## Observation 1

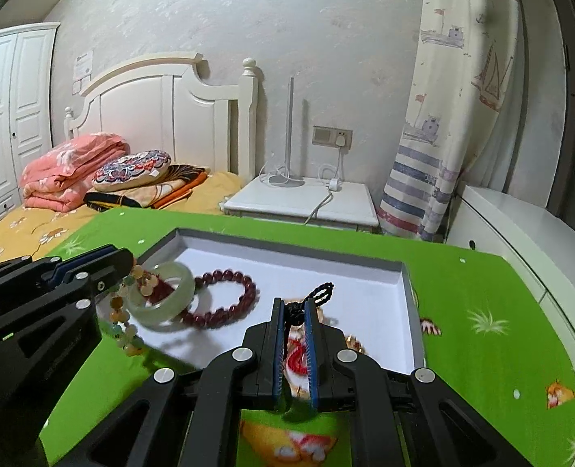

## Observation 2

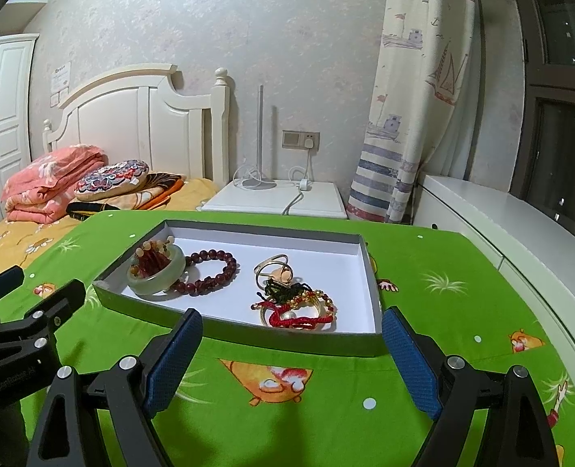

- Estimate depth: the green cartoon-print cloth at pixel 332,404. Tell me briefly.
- About 15.0 centimeters from the camera.
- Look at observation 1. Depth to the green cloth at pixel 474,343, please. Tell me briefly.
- Roughly 18.6 centimeters from the viewpoint.
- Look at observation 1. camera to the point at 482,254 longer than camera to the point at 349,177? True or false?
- false
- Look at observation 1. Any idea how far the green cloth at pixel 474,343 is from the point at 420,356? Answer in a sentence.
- I get 9.8 centimeters.
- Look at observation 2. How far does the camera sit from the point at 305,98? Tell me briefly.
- Maybe 104.1 centimeters.
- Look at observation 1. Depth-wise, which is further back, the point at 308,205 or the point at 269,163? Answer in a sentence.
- The farther one is the point at 269,163.
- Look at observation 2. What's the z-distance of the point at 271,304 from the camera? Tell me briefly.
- Approximately 23.5 centimeters.
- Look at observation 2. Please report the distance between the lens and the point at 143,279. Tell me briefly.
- Roughly 23.0 centimeters from the viewpoint.
